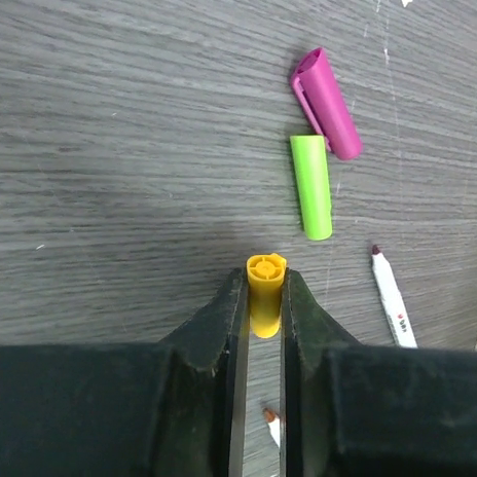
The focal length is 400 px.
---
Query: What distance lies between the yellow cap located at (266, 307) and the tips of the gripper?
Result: 0.017 m
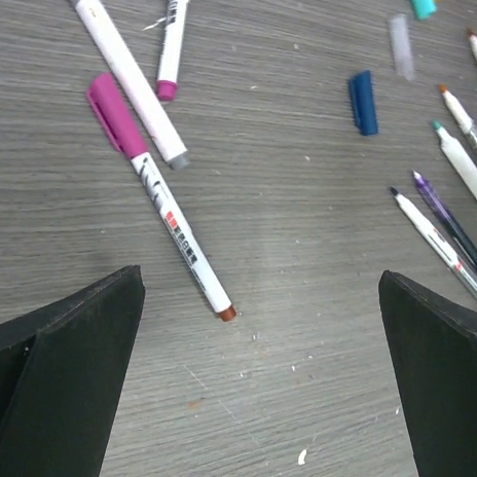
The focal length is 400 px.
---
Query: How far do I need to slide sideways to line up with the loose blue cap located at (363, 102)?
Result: right: 0.065 m
